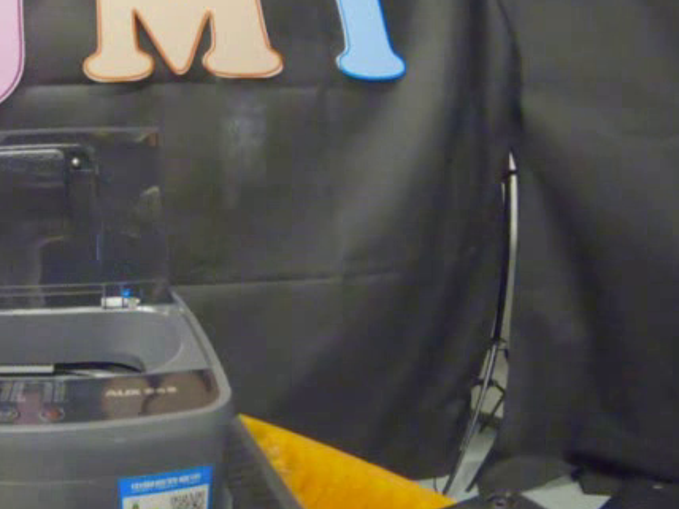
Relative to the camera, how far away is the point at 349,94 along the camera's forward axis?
2.668 ft

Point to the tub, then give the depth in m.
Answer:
[10, 352], 0.471 m

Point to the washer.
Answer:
(0,482)

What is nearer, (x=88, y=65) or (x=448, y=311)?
(x=88, y=65)

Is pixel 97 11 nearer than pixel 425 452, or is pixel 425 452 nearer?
pixel 97 11

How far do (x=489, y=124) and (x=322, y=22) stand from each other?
402 millimetres

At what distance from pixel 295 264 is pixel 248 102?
11.33 inches

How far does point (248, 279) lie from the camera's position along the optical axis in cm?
77.2

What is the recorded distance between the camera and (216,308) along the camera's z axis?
2.485 feet

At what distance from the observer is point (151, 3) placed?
2.177 feet

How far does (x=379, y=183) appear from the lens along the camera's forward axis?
2.764ft

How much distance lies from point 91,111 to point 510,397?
3.386 feet

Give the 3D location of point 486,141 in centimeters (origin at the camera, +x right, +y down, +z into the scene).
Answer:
(30.5, -23.3, 98.1)

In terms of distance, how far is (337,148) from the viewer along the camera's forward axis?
31.84 inches

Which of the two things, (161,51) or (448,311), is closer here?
(161,51)

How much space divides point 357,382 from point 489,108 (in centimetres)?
63.0

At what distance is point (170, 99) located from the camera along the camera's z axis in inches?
27.34

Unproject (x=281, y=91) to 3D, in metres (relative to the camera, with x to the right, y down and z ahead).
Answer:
(-0.076, -0.284, 0.765)

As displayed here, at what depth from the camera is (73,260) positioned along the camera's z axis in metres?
0.531
